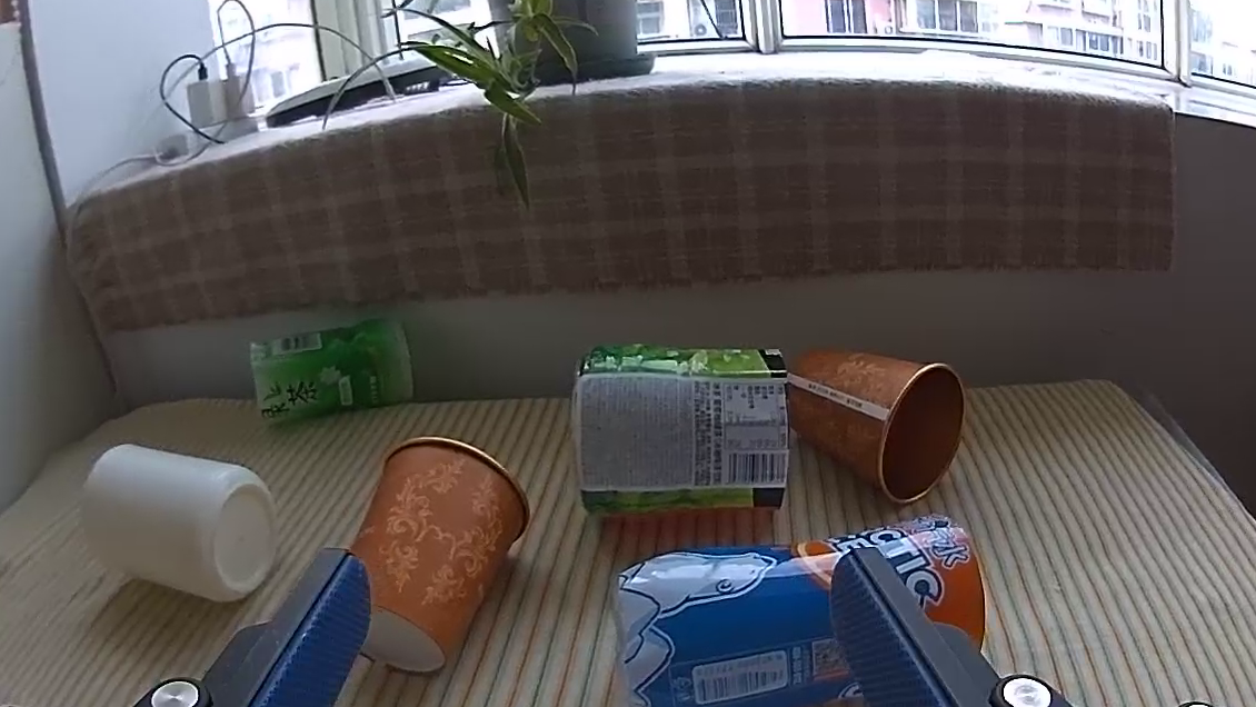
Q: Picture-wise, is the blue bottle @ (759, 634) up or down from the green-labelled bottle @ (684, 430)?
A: Down
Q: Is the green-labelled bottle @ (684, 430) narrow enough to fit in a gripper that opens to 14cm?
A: Yep
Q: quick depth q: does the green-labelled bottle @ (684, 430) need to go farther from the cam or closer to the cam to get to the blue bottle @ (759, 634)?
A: Closer
